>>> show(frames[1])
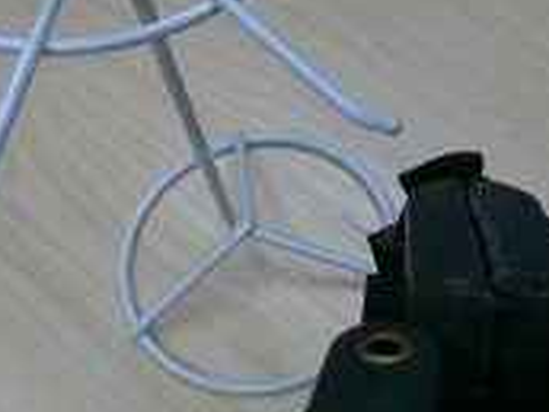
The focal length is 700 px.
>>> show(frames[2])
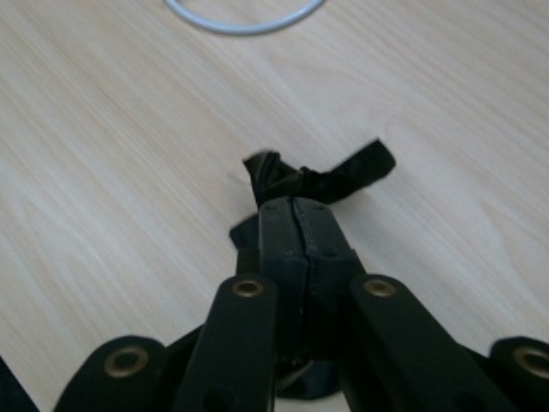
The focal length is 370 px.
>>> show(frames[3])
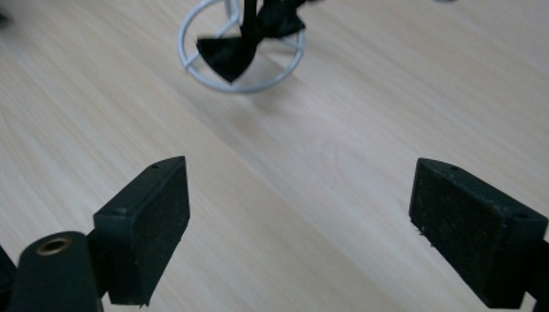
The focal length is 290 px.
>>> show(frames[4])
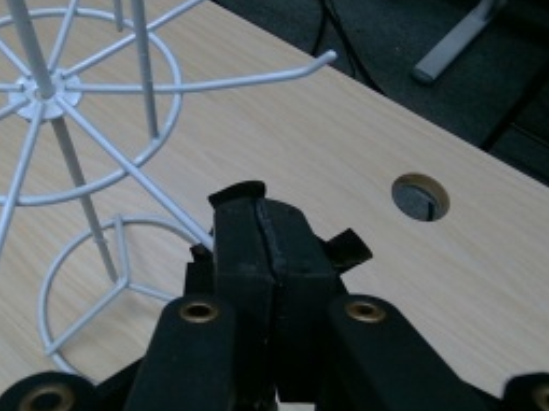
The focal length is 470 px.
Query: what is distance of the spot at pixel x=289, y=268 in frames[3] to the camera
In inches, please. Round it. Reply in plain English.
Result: The camera sees the spot at pixel x=289, y=268 in frames[3] at a depth of 9 in.
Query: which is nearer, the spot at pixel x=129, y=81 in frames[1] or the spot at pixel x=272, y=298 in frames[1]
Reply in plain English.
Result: Looking at the spot at pixel x=129, y=81 in frames[1] and the spot at pixel x=272, y=298 in frames[1], the camera sits closer to the spot at pixel x=272, y=298 in frames[1].
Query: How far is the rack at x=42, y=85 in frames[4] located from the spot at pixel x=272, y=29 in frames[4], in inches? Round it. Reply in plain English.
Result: The straight-line distance between the rack at x=42, y=85 in frames[4] and the spot at pixel x=272, y=29 in frames[4] is 58 in.
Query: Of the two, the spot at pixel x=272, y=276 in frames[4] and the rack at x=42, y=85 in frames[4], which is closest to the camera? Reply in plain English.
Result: In the comparison between the spot at pixel x=272, y=276 in frames[4] and the rack at x=42, y=85 in frames[4], the closer to the camera is the spot at pixel x=272, y=276 in frames[4].
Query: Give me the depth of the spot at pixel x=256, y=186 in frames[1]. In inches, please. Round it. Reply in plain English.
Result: Looking through the camera, the spot at pixel x=256, y=186 in frames[1] is about 15 in away.
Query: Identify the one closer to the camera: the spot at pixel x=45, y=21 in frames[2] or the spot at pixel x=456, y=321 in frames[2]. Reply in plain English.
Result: Comparing how far the spot at pixel x=45, y=21 in frames[2] and the spot at pixel x=456, y=321 in frames[2] are from the camera, the nearer is the spot at pixel x=456, y=321 in frames[2].
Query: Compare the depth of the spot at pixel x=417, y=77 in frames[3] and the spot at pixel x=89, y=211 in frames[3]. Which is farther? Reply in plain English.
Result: Between the spot at pixel x=417, y=77 in frames[3] and the spot at pixel x=89, y=211 in frames[3], the one lying at greater depth is the spot at pixel x=417, y=77 in frames[3].
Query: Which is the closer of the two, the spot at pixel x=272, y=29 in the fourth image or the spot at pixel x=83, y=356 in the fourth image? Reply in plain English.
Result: Between the spot at pixel x=272, y=29 in the fourth image and the spot at pixel x=83, y=356 in the fourth image, the lens is nearest to the spot at pixel x=83, y=356 in the fourth image.
